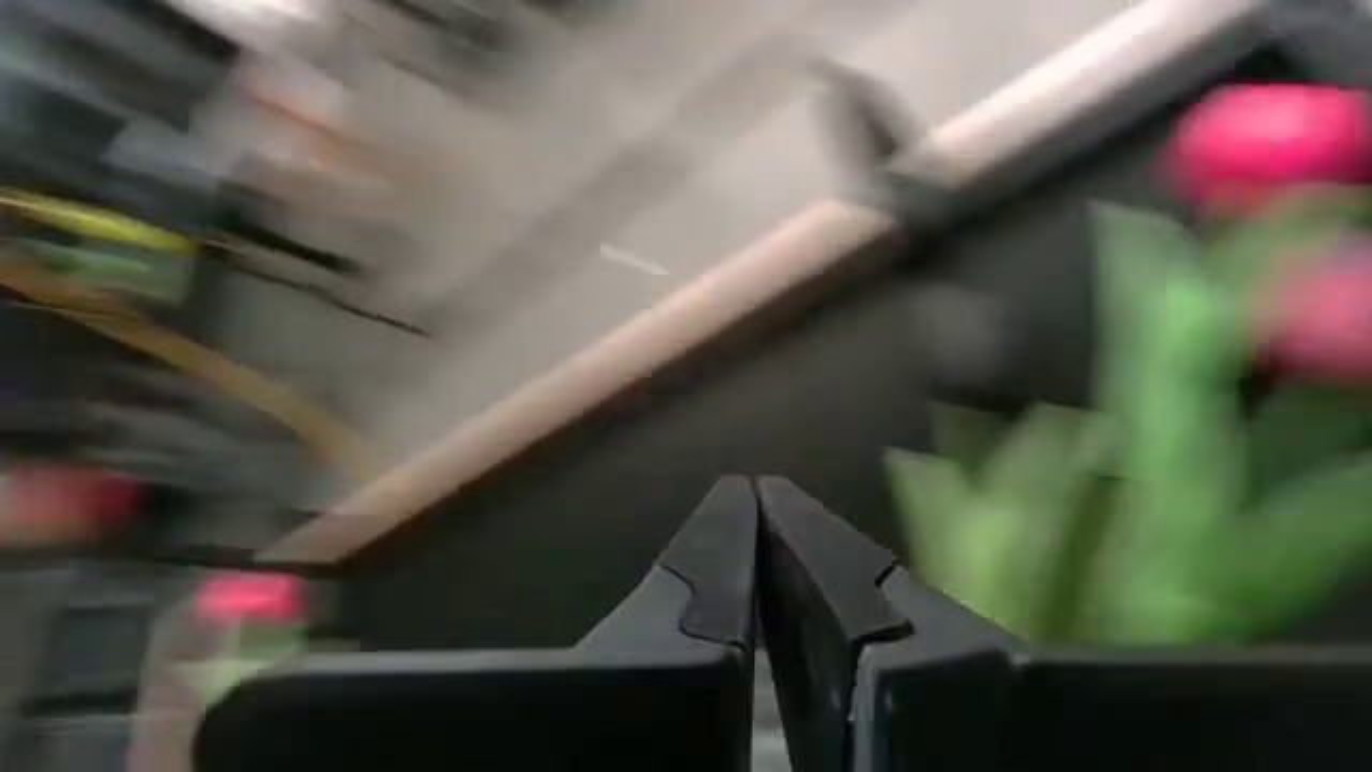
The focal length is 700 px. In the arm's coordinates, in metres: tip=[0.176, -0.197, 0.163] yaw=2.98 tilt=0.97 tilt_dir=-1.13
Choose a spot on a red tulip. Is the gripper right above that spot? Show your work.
Red tulip: at (1274, 138)
Spot straight below the gripper: (1060, 593)
Offset right in the image ≈ 0.091 m
Offset up in the image ≈ 0.137 m
Image right, in the arm's axes = (cos(yaw), sin(yaw)) = (cos(2.98), sin(2.98)) = (-0.987, 0.161)
Image up, in the arm's axes = (-sin(yaw), cos(yaw)) = (-0.161, -0.987)
Move = offset right · image right + offset up · image up = 0.091 · (-0.987, 0.161) + 0.137 · (-0.161, -0.987) = (-0.112, -0.121) m
New position = tip + move = (0.176, -0.197) + (-0.112, -0.121) = (0.064, -0.318) m
Length of the move = √((-0.112)² + (-0.121)²) = 0.165 m
Lined up (within 0.02 m)? 0.165 ≥ 0.02, so no
